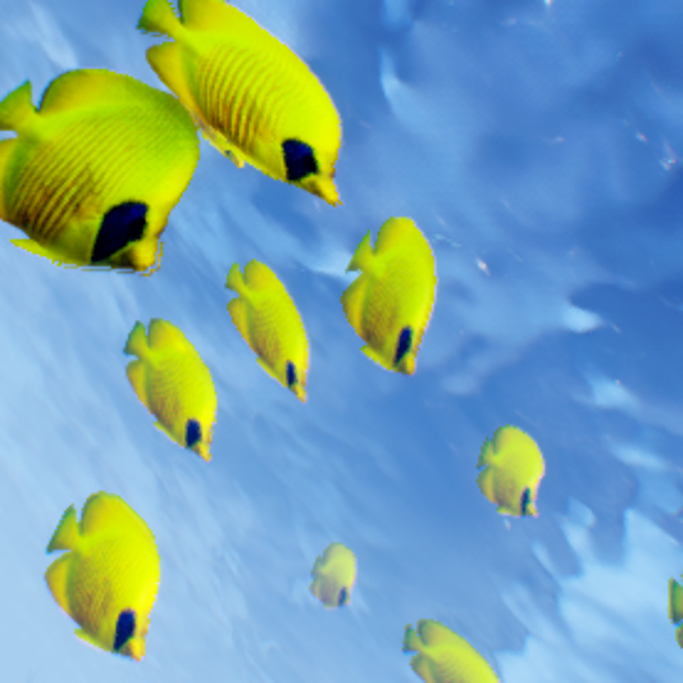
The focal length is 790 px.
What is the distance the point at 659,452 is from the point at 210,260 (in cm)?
889

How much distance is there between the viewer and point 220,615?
29875 millimetres

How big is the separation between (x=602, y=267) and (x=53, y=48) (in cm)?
1200

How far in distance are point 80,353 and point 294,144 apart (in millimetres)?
24826

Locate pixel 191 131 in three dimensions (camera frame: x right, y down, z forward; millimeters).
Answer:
(-347, -484, 1733)

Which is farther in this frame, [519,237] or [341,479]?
[341,479]

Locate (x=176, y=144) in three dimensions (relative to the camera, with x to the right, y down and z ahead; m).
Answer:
(-0.38, -0.45, 1.71)

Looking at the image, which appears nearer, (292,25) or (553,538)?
(292,25)

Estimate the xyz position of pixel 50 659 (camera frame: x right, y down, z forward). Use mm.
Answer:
(-25595, 26780, 71508)

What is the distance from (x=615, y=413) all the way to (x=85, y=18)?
1156 cm

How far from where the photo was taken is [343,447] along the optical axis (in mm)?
17389

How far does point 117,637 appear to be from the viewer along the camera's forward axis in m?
3.65

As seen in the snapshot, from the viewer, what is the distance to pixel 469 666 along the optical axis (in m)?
5.70

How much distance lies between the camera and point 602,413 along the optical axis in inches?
477

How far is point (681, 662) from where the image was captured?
1438 centimetres

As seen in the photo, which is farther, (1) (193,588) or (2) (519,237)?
(1) (193,588)

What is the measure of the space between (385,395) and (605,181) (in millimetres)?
6666

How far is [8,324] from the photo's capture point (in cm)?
2860

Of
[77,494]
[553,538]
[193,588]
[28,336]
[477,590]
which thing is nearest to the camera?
[553,538]

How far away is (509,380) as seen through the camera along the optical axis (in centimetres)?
1293

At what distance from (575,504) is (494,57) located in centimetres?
735

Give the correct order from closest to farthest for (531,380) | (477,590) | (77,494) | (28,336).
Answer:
(531,380)
(477,590)
(28,336)
(77,494)

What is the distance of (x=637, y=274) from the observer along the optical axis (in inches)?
406
